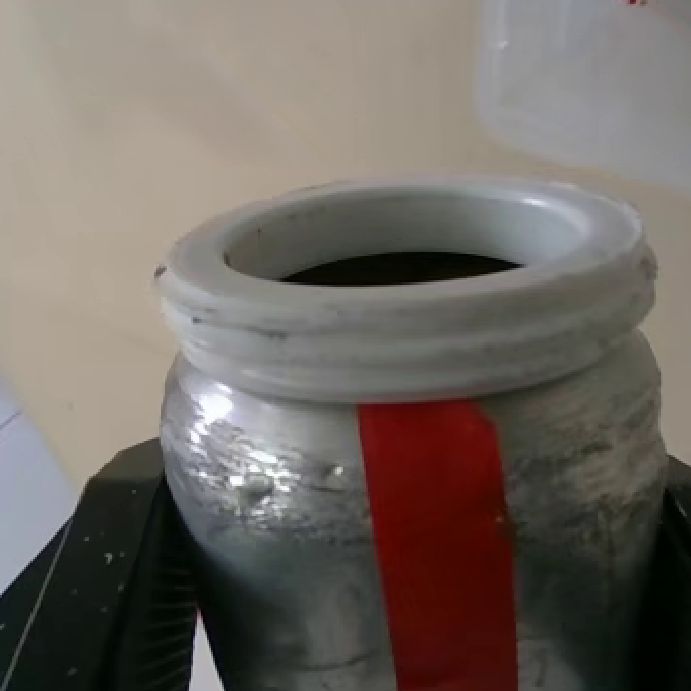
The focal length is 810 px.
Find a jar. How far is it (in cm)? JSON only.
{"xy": [415, 460], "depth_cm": 6.0}
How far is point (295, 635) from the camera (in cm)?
6.9
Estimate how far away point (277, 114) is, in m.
0.300
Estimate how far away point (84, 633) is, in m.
0.062
